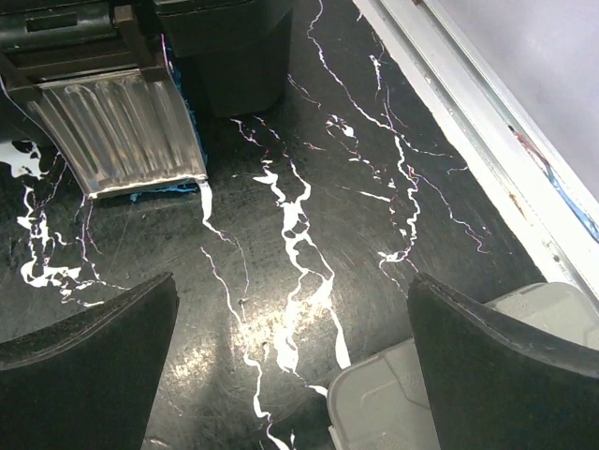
> Compared to point 485,402, how much farther from the lens is point 231,205?
14.1 centimeters
> What's the spatial distance between point 361,90 and point 341,213?
8.6 centimeters
> distance camera point 361,90
25.9 centimeters
> For this image, determine the depth of point 247,146.
24.3 centimeters
> What's the z-distance of point 168,197 from the camera?
23.0 centimeters
> Find the depth of point 357,289.
21.5 centimeters
> What's the distance between point 357,289 and point 168,197?
11.7 centimeters
